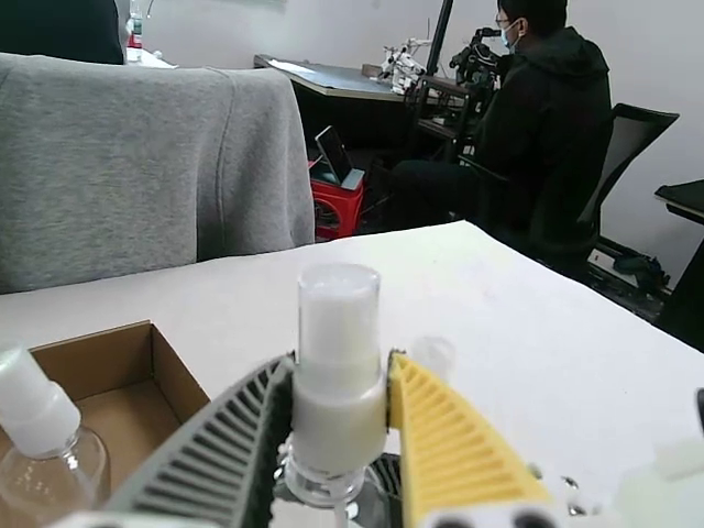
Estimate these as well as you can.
Question: How much further away from here is the point at [510, 176] than the point at [470, 443]?
Answer: 142 cm

Question: How much further away from here is the point at [677, 62] than the point at [131, 441]?
Answer: 182 cm

Question: How much further away from here is the point at [363, 48] than the point at [503, 495]?
Answer: 293 cm

Question: What's the 3D distance the point at [677, 62] to the point at [363, 48]?
Answer: 165 cm

Question: How far does the point at [587, 152] lie from the point of view of this shot?
Answer: 143 cm

Question: The point at [587, 152] to the point at [470, 443], how far?
Answer: 153 cm

